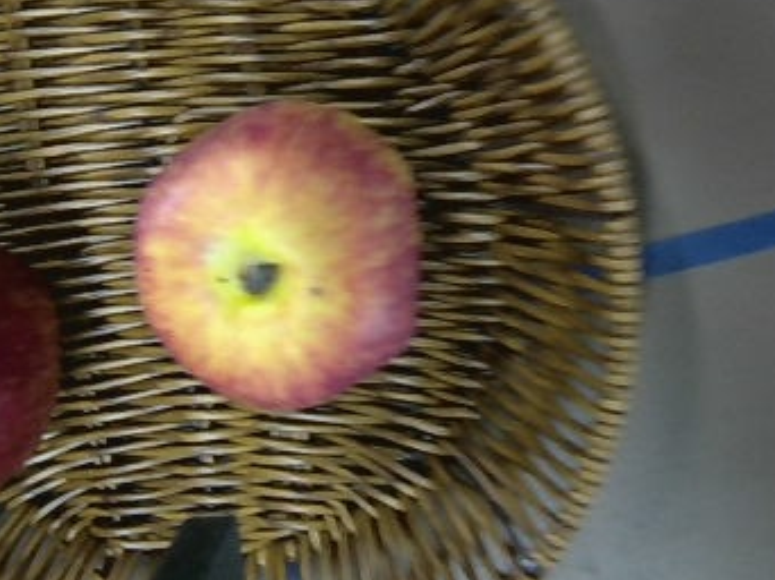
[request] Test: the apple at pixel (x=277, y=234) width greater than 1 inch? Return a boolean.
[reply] true
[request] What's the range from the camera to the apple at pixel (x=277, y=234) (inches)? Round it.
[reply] 10
